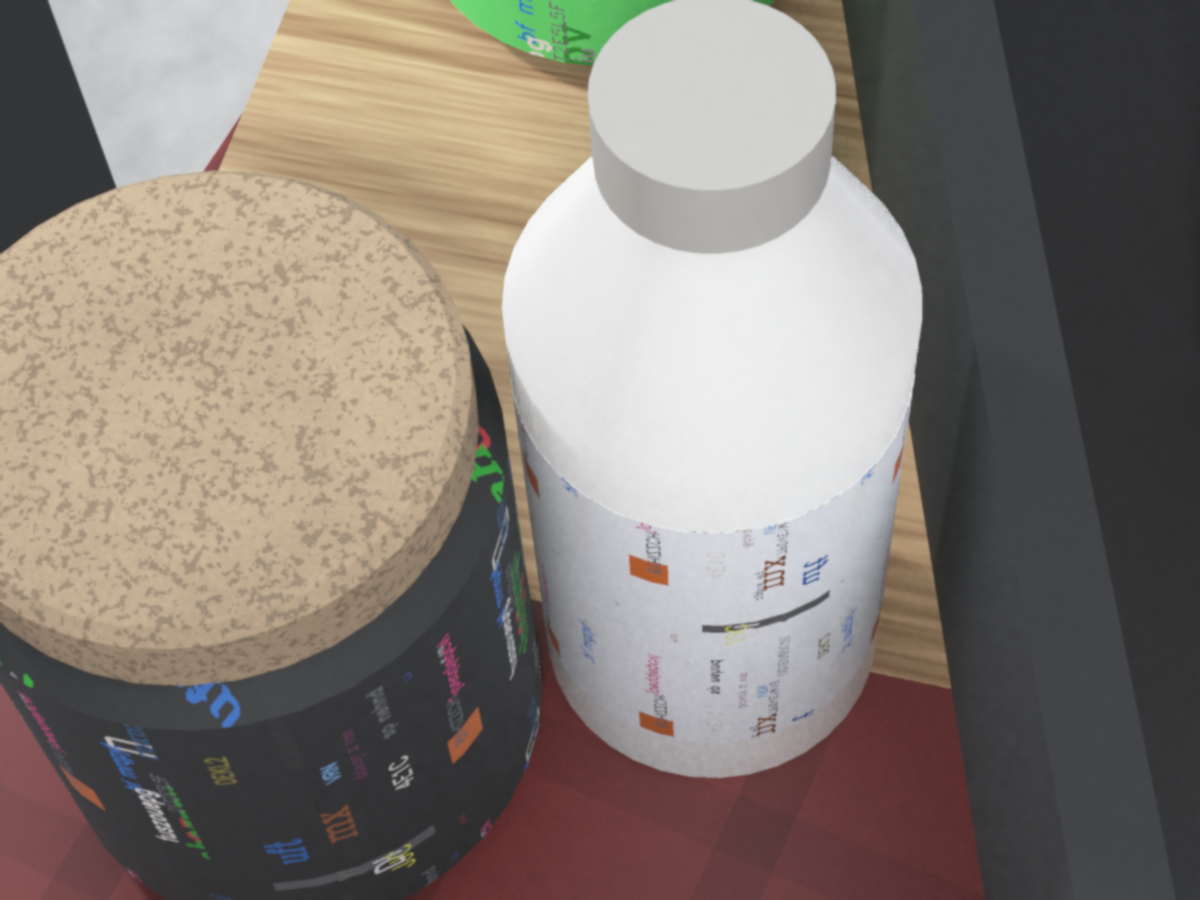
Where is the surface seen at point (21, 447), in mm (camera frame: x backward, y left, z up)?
(-306, 76, 0)

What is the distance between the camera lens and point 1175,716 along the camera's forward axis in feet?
1.282

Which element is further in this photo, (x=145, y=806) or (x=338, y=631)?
(x=145, y=806)

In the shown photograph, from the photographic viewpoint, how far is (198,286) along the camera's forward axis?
0.318m

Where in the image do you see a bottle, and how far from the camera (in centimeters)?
(712, 396), 29.8 centimeters

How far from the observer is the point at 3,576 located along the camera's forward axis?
11.67 inches

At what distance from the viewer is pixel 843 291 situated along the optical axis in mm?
299

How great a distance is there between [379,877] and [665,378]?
0.364 ft

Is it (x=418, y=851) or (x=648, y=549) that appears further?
(x=418, y=851)

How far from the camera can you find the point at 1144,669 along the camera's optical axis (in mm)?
395

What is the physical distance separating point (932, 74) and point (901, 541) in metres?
0.087

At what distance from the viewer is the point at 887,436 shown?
1.048ft

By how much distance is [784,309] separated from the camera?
293 mm

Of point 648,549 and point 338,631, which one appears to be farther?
point 648,549

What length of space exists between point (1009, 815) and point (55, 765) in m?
0.144

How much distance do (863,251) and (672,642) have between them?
75 millimetres

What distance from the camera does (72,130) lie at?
101.9cm

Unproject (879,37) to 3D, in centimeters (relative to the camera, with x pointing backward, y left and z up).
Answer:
(-42.4, -5.1, 7.5)
